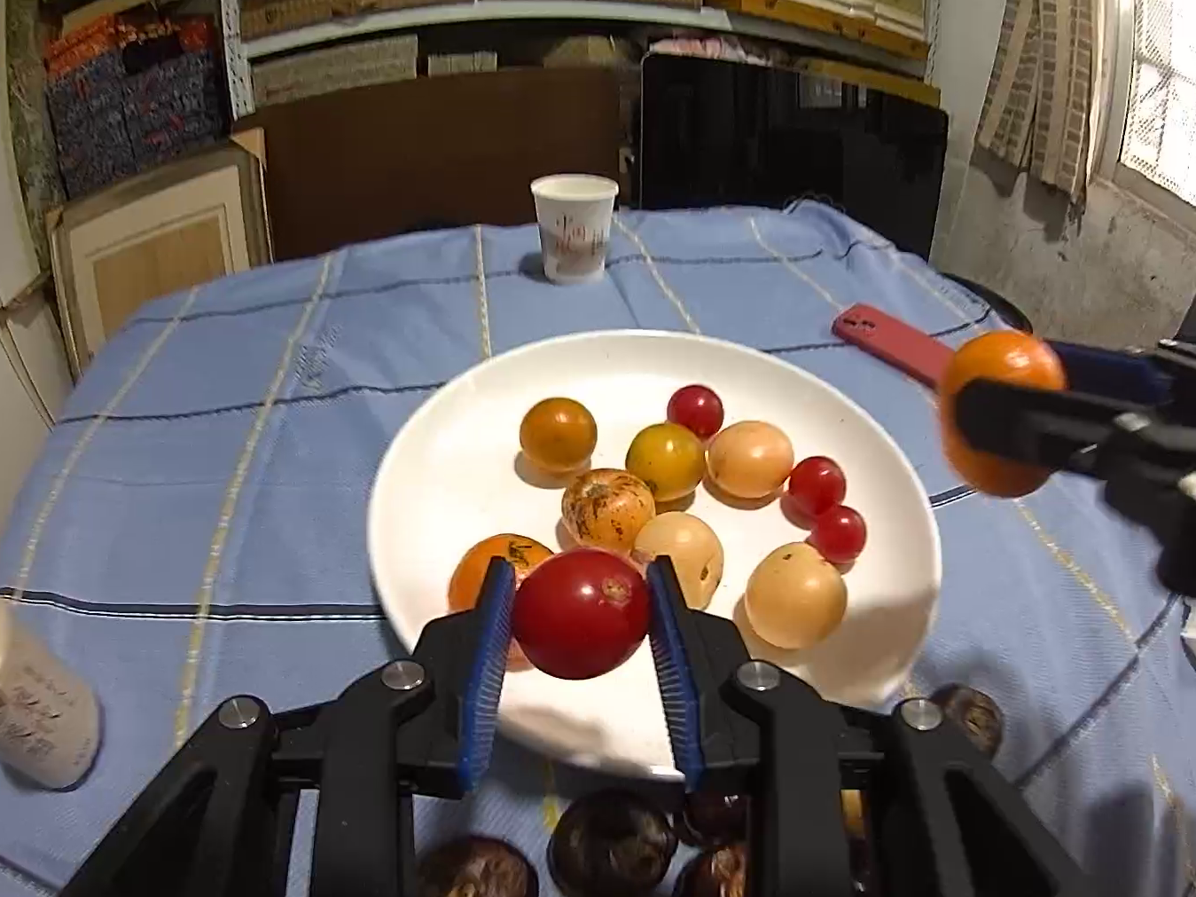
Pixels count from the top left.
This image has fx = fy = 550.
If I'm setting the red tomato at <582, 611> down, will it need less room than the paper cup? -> Yes
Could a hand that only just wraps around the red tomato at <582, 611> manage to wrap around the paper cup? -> No
